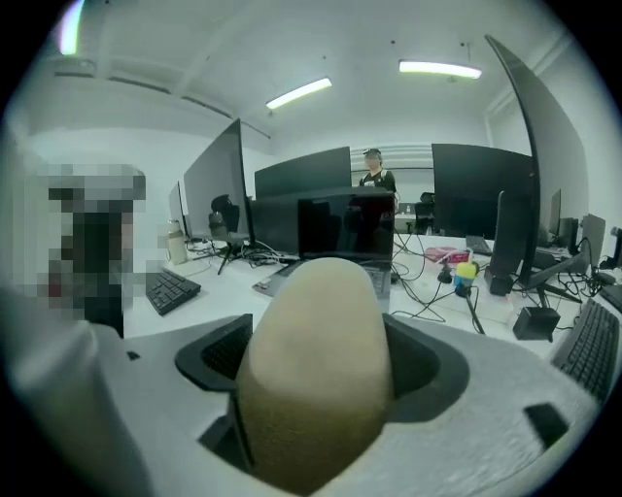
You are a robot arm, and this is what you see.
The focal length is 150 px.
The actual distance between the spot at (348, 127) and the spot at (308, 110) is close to 1.07 m.
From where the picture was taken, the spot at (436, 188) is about 0.48 m away.
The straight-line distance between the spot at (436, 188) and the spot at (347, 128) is 3.22 m.
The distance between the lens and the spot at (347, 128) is 2.68 m.
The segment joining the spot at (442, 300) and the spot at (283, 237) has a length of 0.54 m.
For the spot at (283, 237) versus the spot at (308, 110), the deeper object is the spot at (308, 110).
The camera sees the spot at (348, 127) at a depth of 2.67 m.
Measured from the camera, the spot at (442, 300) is 0.24 m away.
